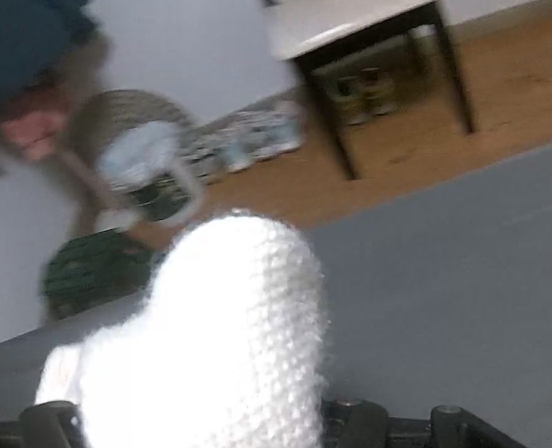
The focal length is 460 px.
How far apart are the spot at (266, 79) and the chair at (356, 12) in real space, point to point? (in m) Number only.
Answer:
0.677
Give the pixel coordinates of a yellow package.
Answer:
Can't see any yellow package
